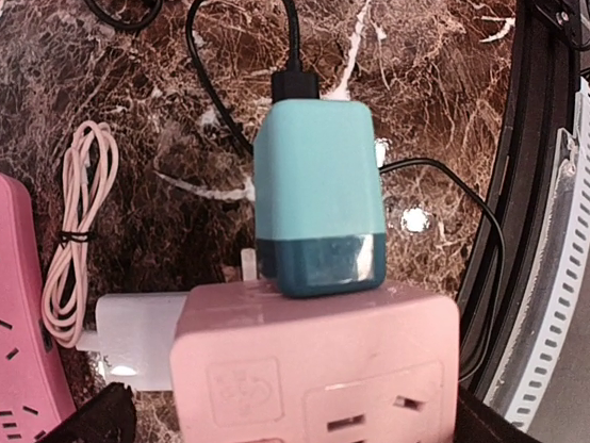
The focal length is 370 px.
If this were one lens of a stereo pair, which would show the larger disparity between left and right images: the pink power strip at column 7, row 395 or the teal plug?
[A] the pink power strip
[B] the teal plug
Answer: B
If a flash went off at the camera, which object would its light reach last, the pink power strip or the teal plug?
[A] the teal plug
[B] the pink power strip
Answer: B
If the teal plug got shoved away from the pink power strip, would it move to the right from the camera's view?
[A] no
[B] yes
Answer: B
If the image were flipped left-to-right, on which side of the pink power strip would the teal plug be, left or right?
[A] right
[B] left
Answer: B
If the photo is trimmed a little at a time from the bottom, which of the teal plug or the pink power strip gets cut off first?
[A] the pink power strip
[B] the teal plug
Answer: A
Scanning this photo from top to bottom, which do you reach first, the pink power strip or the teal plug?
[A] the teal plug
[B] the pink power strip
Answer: A
